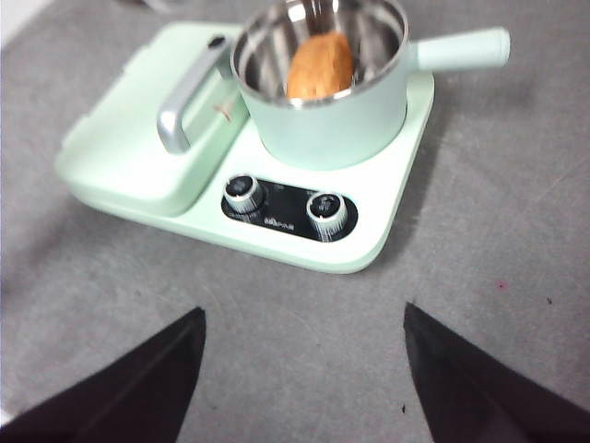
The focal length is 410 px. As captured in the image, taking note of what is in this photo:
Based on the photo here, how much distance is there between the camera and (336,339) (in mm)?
360

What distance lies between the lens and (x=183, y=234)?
420mm

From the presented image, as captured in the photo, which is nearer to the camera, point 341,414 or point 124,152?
point 341,414

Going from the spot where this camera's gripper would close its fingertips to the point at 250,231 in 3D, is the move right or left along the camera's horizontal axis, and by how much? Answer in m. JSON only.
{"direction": "left", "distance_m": 0.048}

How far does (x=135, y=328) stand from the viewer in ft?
1.335

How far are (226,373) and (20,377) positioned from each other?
0.211 meters

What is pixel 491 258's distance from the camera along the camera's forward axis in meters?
0.371

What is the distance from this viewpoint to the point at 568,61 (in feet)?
1.578

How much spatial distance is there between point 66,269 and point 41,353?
0.308ft

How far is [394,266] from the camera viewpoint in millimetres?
387

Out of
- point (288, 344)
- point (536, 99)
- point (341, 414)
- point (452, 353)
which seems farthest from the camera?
point (536, 99)

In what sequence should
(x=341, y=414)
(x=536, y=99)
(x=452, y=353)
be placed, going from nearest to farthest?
(x=452, y=353) < (x=341, y=414) < (x=536, y=99)

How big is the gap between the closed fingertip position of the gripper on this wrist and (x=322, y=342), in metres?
0.251

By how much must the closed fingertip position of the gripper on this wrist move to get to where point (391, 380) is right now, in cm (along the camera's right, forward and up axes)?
(7.0, 21.0, -9.9)

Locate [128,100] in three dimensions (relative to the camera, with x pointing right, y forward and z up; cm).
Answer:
(-19.4, 46.6, 13.4)

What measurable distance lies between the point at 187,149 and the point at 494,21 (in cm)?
43.4

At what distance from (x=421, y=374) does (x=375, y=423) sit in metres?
0.245

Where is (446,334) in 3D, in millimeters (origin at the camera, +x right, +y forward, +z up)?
(35, 101, -28)

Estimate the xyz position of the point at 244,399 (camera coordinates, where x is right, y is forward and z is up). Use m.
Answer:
(-0.048, 0.349, -0.150)

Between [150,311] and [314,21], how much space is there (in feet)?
1.061

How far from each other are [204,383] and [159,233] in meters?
0.181

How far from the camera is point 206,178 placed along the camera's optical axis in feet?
1.359

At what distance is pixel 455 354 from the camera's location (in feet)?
0.295

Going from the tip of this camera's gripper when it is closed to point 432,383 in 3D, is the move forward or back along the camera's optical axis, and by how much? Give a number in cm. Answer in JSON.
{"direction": "back", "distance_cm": 2.4}

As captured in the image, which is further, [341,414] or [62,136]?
[62,136]

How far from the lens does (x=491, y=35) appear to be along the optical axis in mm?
348
